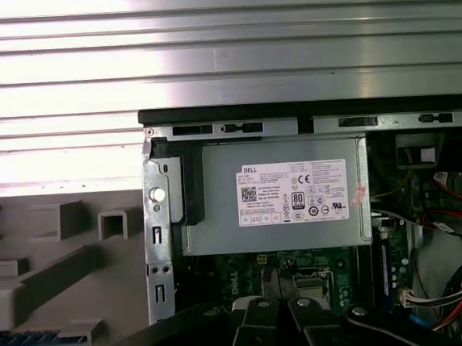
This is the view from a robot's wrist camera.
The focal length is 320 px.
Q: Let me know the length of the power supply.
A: Approx. 11.0 cm
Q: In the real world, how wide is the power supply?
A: Approx. 7.6 cm
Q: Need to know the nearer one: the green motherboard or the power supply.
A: The power supply
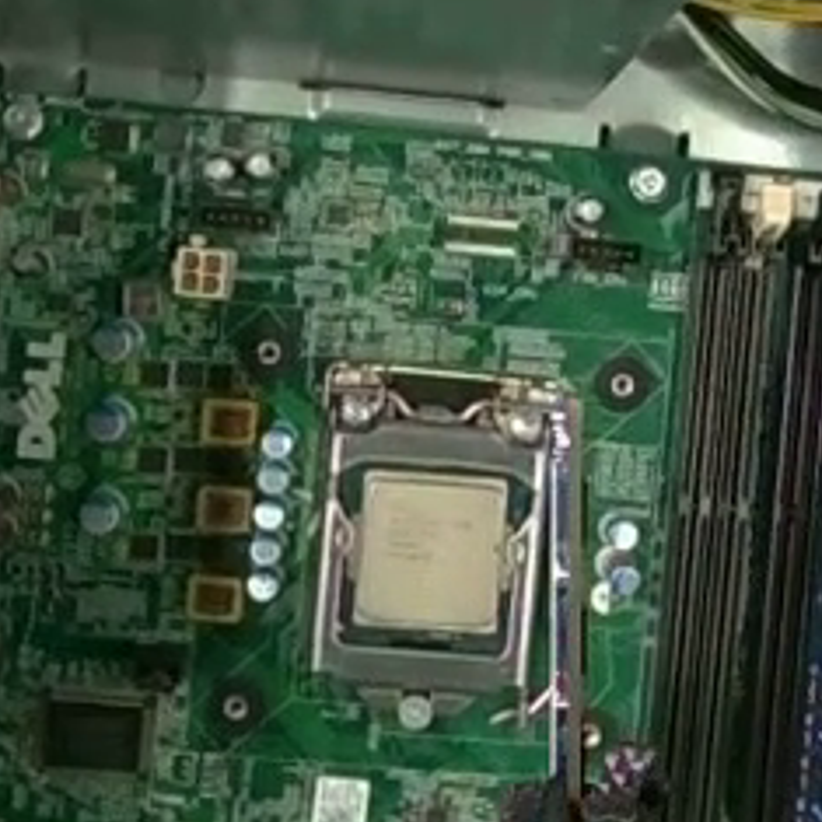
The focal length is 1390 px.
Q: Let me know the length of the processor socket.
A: Approx. 6.8 cm
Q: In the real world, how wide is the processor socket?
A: Approx. 4.7 cm
